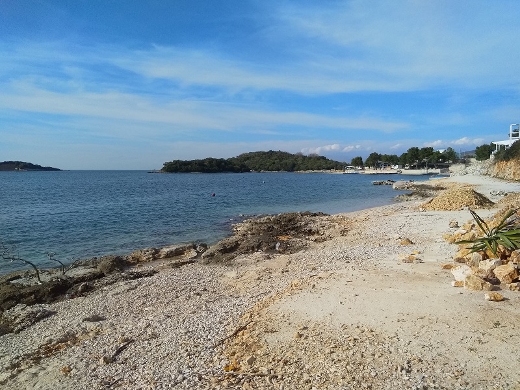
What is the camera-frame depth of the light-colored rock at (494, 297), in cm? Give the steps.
Edges: (484, 295), (504, 297)
True size parallel to the image plane ≈ 39.2 cm
Apparent size = √((504 - 484)² + (297 - 295)²) = 20 px
Focal length ≈ 340 px
Depth = focal length × true size / apparent size = 340 × 39.2 / 20 = 666.4 cm
